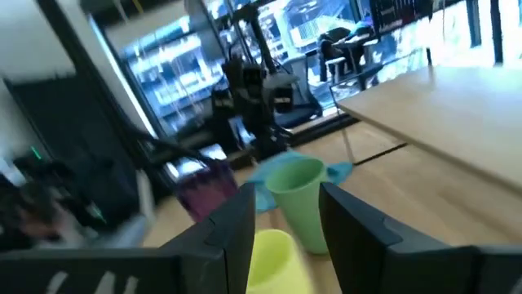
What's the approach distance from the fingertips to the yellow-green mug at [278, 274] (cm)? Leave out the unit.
10.6
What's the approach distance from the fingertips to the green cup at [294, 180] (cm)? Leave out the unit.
26.9
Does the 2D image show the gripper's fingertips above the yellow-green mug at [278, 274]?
yes
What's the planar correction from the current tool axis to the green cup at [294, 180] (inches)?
right: 1.3; down: 5.4
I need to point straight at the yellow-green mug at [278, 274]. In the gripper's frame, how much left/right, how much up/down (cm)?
right: 0.1; down: 15.6
